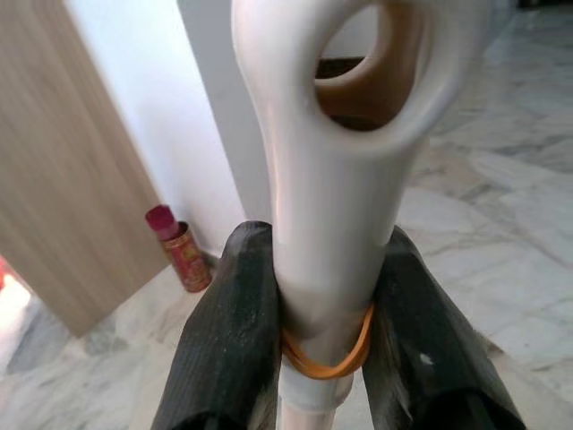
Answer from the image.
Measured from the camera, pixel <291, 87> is 6.1cm away.
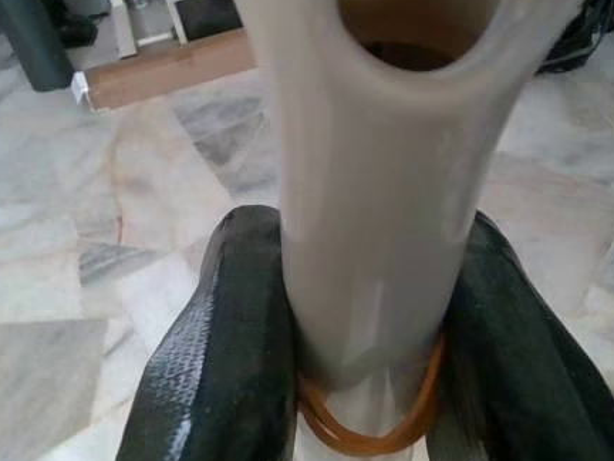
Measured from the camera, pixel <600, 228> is 100.3cm away.
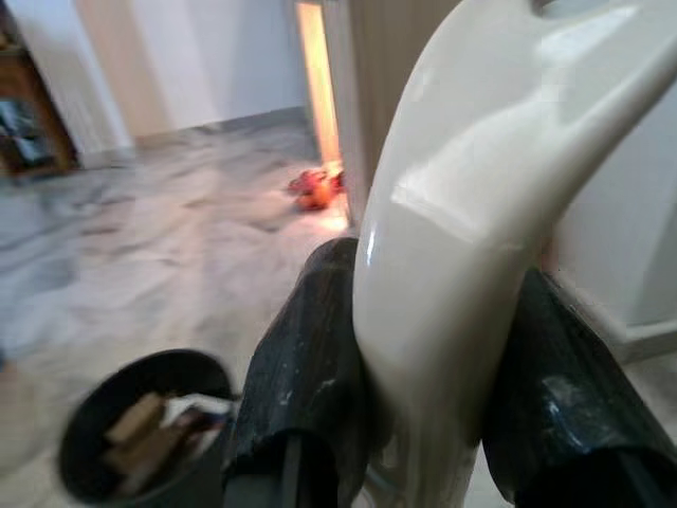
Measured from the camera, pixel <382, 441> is 6.5cm away.
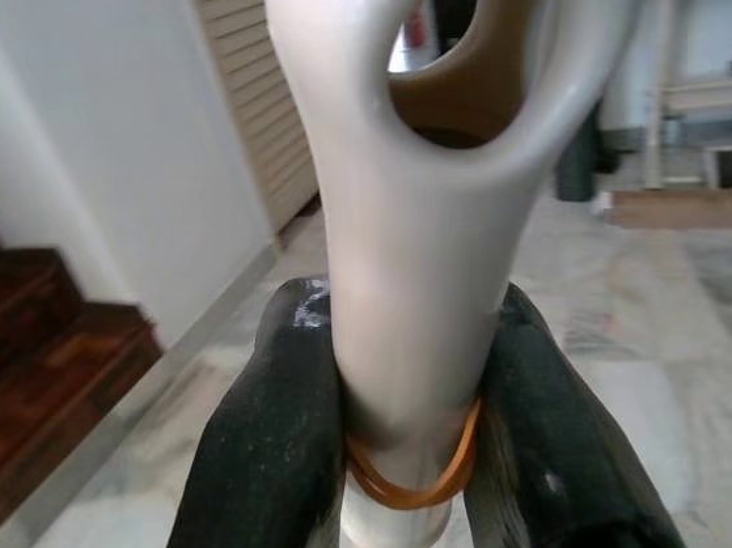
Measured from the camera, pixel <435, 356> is 6.3cm away.
